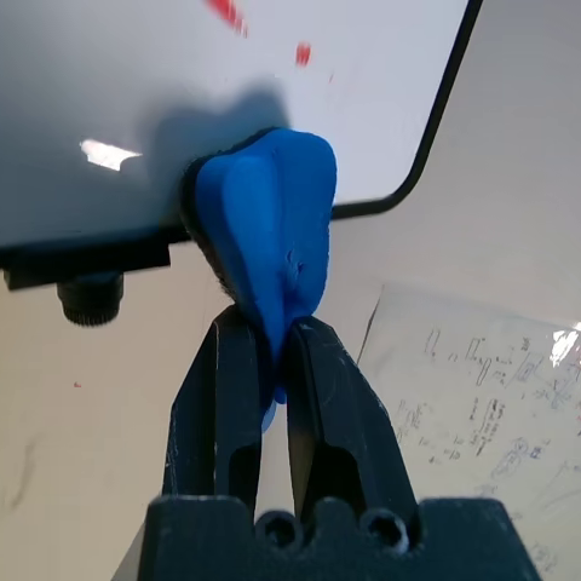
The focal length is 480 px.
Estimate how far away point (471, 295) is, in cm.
84.2
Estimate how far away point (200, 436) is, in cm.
8.3
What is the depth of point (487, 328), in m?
0.844
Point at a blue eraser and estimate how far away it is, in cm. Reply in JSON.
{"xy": [264, 194], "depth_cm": 10.3}
